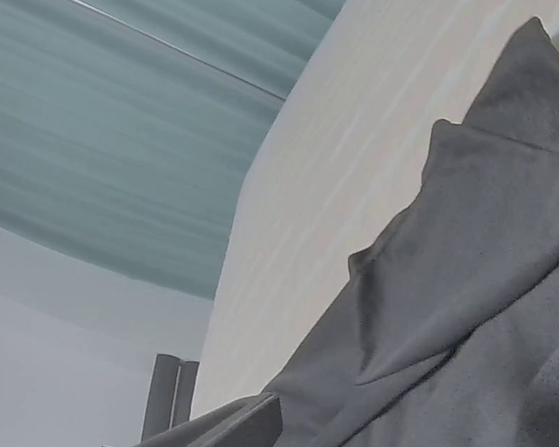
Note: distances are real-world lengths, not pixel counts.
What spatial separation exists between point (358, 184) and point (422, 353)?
218mm

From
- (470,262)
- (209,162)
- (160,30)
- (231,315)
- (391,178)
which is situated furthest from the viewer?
(209,162)

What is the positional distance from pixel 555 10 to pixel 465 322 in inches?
7.82

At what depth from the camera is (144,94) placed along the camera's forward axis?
1.829 metres

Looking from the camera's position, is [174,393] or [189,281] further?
[189,281]

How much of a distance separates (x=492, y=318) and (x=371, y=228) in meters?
0.169

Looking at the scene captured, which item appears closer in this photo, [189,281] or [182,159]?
[182,159]

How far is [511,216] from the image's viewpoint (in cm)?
13.7

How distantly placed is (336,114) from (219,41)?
1291 millimetres

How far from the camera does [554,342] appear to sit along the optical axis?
0.095m

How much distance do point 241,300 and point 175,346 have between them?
1.990 m

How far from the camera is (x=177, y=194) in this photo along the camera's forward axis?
223.3 cm

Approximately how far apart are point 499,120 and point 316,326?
0.222m

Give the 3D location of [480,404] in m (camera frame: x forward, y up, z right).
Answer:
(0.115, -0.070, 0.069)

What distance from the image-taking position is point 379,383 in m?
0.189

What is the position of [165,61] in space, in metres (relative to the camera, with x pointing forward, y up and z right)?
(1.707, 0.725, -0.568)

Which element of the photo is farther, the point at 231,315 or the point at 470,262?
the point at 231,315

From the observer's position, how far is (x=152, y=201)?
228.0 centimetres

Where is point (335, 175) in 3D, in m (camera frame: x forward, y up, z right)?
(0.438, 0.057, 0.065)

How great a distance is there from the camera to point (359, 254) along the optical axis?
243 mm

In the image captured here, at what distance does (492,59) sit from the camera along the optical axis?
0.207 meters

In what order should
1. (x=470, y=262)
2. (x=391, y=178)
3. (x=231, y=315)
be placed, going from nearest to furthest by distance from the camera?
(x=470, y=262), (x=391, y=178), (x=231, y=315)

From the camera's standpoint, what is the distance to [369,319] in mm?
222
